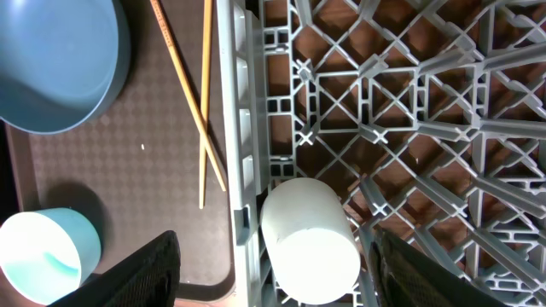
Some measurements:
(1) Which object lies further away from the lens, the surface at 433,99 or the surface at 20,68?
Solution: the surface at 20,68
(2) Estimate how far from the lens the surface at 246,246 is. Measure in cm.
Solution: 22.2 centimetres
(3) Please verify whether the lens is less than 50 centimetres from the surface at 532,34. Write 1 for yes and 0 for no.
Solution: 1
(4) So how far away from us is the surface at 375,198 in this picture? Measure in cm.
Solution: 21.5 centimetres
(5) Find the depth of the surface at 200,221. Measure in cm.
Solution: 33.1 centimetres
